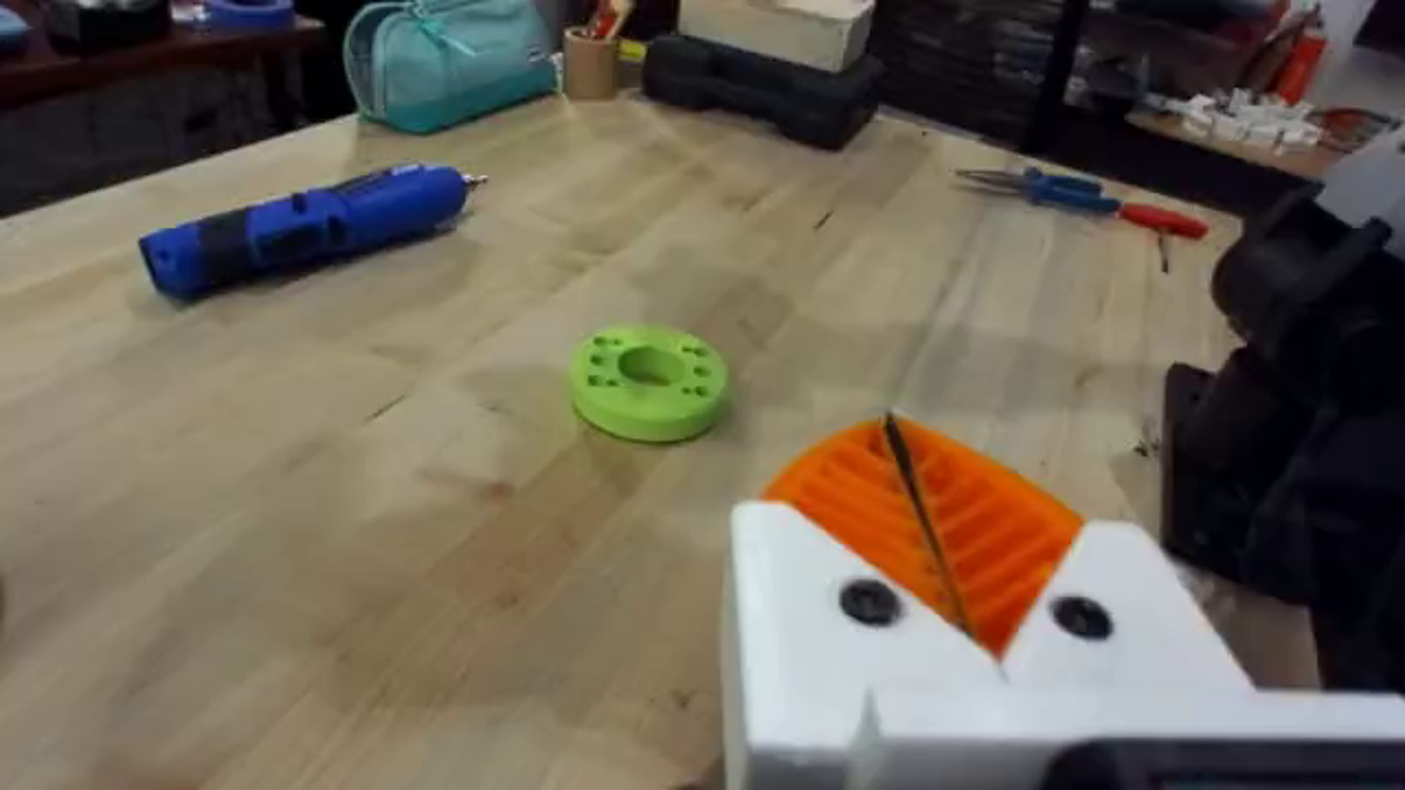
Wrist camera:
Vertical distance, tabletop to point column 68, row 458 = 0.0 inches
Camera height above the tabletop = 10.9 inches
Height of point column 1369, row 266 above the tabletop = 6.1 inches
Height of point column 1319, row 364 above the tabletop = 4.4 inches
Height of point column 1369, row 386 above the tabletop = 4.2 inches
